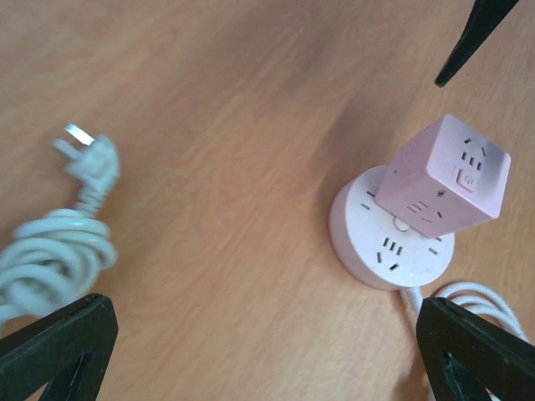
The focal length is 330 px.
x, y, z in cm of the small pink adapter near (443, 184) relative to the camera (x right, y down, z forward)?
11.3, -0.9, 20.6
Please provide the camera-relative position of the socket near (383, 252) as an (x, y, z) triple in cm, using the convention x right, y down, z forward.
9.0, 4.1, 24.8
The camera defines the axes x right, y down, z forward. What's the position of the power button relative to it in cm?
13.0, -1.2, 21.1
